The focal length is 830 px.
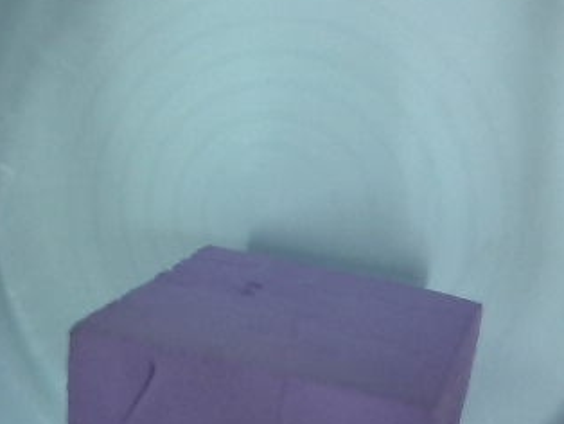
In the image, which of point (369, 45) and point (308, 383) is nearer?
point (308, 383)

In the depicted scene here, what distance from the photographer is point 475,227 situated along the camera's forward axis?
7.37 inches

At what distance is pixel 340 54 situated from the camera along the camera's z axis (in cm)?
18.6

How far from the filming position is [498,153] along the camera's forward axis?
0.184m

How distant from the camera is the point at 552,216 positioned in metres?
0.184

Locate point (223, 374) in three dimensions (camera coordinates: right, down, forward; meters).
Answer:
(-0.009, 0.026, 0.132)

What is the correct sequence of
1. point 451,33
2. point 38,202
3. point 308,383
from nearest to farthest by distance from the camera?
point 308,383
point 451,33
point 38,202

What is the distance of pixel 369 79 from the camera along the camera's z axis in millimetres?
186

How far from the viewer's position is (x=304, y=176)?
0.192 metres

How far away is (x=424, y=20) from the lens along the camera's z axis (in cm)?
18.2

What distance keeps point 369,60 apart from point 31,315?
0.105 m

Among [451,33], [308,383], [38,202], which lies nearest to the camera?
[308,383]

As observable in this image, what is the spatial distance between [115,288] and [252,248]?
1.44 inches

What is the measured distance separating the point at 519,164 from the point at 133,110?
0.287ft

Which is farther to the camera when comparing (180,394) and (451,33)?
(451,33)

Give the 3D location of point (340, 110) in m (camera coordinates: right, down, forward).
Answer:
(0.013, -0.023, 0.188)

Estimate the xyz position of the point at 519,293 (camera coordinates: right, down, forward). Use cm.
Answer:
(5.1, 1.8, 18.7)

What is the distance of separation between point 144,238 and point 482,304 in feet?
0.261

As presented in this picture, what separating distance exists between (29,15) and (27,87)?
0.017 m

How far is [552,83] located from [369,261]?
0.054 meters

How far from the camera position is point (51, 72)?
19.7 centimetres

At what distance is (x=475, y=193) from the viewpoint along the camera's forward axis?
0.611ft
